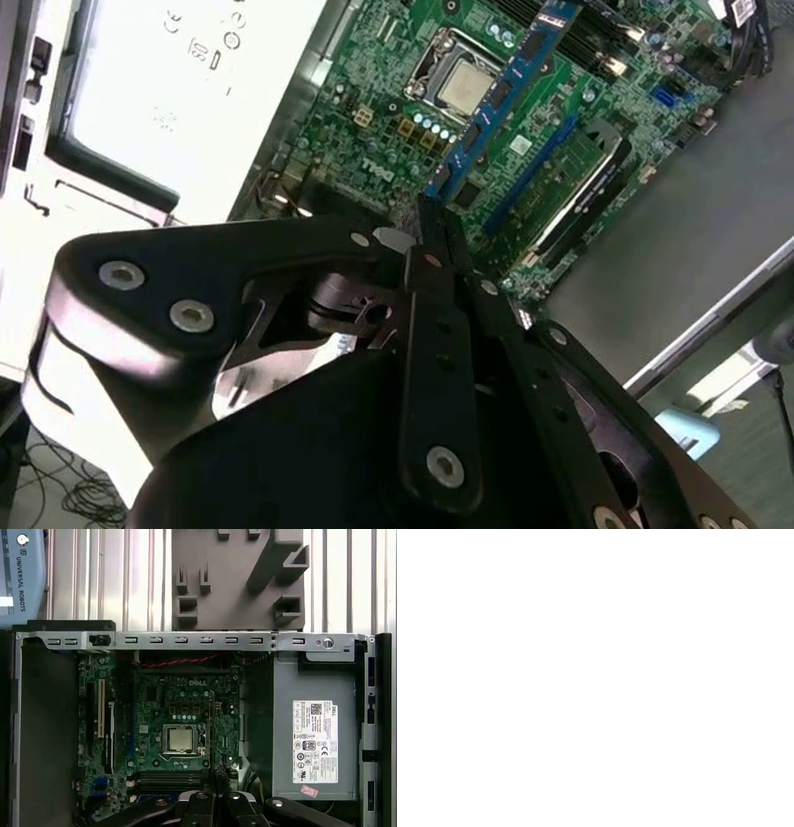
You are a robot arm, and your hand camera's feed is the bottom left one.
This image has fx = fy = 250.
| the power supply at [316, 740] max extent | 12 cm |
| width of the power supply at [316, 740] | 8 cm |
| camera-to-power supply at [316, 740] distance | 23 cm |
